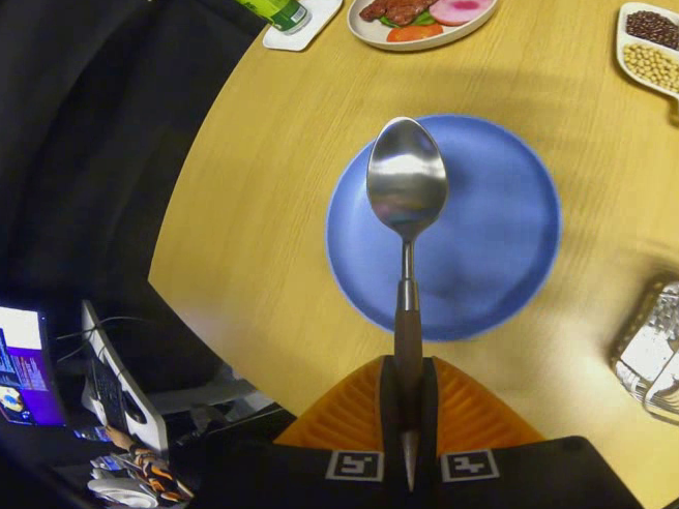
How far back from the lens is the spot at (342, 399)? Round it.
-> 4 in
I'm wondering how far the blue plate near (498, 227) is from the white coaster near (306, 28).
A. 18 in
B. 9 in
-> A. 18 in
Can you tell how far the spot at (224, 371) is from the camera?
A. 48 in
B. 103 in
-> A. 48 in
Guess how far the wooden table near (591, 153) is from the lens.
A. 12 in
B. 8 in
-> B. 8 in
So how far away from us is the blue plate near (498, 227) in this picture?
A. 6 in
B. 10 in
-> B. 10 in
